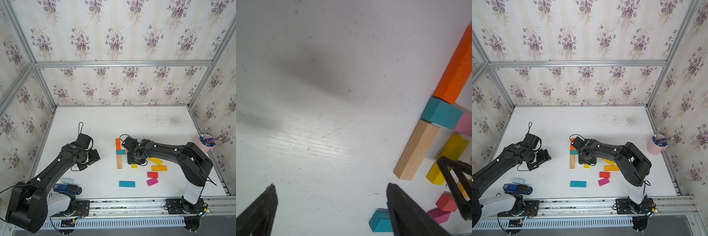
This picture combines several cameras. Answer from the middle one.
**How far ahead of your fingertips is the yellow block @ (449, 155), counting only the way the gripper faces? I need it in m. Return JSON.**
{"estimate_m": 0.114}

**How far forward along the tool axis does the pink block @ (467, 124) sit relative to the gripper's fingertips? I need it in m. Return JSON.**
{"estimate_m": 0.121}

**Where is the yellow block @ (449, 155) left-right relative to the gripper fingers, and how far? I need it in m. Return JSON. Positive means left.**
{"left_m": -0.200}

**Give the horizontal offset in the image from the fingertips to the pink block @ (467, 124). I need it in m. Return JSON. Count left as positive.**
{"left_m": -0.213}

